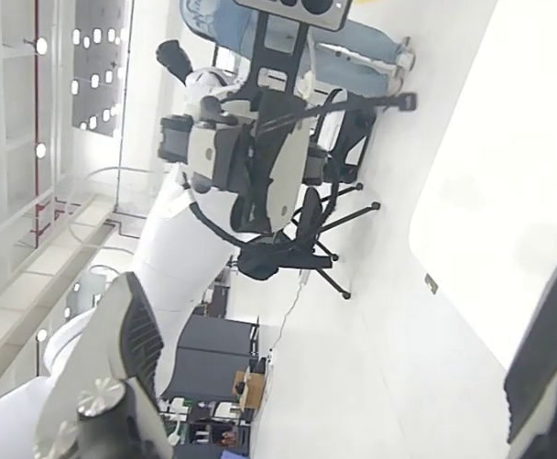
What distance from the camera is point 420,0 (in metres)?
2.519

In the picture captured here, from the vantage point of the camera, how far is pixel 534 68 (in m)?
0.378

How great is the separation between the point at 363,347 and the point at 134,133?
5.868 metres

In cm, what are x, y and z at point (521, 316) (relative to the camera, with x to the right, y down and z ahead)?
(21.1, 7.6, 32.2)

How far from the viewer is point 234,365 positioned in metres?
4.094

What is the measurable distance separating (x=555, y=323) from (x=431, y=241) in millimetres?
451

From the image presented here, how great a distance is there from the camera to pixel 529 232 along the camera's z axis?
1.102 feet

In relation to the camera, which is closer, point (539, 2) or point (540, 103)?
point (540, 103)

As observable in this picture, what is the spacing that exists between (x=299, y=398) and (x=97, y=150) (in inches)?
215.46

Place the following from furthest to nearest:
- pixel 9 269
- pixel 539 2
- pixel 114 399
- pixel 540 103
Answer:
1. pixel 9 269
2. pixel 539 2
3. pixel 540 103
4. pixel 114 399

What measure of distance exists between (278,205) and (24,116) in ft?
24.054

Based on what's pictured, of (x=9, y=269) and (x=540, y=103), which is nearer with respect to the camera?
(x=540, y=103)

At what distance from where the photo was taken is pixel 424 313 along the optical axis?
170.6 centimetres

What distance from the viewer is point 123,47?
6705 millimetres

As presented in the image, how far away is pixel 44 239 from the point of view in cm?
685.9

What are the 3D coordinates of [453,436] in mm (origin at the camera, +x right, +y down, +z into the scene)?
(622, 735, 1332)

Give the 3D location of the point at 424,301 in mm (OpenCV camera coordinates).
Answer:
(659, 325, 1728)

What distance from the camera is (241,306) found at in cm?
555.7

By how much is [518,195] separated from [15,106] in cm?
714.0

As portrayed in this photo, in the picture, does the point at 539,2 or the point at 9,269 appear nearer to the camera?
the point at 539,2

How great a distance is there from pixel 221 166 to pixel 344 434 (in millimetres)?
2399

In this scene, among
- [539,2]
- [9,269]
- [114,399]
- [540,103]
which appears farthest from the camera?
[9,269]

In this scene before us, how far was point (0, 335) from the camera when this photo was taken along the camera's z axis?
5669mm
